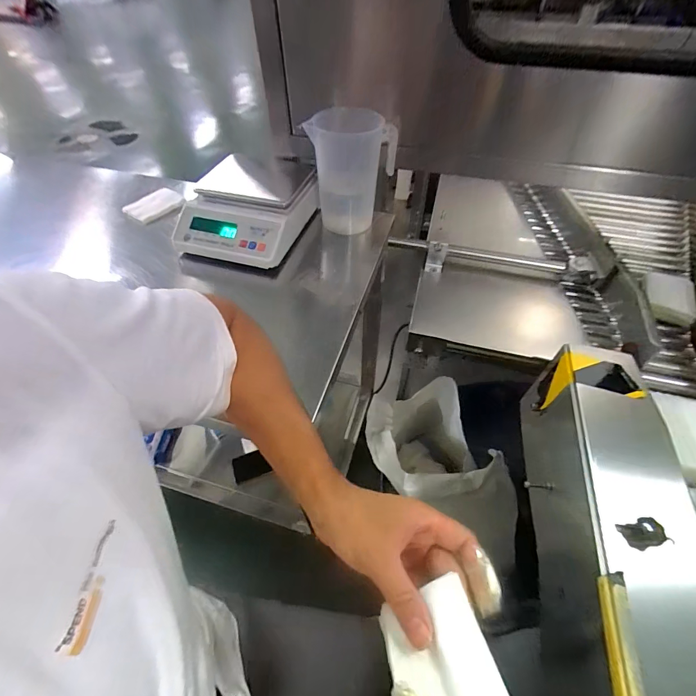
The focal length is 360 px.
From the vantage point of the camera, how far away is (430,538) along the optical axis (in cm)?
31.2

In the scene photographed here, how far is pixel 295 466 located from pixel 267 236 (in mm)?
388

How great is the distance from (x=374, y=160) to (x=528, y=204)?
451 millimetres

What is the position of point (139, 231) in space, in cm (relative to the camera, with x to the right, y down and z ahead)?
(-38.5, -21.5, 66.7)

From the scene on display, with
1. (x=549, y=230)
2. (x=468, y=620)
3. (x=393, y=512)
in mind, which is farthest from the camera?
(x=549, y=230)

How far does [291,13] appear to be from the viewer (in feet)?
1.66

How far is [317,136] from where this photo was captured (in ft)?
1.78

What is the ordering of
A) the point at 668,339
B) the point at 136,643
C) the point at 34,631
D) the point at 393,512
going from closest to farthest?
the point at 34,631
the point at 136,643
the point at 393,512
the point at 668,339

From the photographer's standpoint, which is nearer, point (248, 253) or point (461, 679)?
point (461, 679)

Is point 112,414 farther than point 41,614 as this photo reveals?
Yes

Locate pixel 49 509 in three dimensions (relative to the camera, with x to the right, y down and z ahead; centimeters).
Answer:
(-15.0, 8.1, 18.1)

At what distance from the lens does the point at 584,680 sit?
0.62m

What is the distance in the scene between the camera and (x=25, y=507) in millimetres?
172

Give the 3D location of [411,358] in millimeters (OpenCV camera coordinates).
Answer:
(107, 18, 612)

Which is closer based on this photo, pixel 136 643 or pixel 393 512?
pixel 136 643

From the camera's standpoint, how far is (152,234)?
2.171ft

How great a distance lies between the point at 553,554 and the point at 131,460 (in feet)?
2.50

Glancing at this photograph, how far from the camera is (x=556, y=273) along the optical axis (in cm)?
63.0

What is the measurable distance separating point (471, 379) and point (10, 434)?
39.01 inches

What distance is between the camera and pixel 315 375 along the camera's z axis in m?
0.54

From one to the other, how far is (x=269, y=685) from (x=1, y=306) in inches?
22.76

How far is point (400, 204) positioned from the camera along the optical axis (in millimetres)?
2415

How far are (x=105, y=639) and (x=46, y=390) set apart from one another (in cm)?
14.2
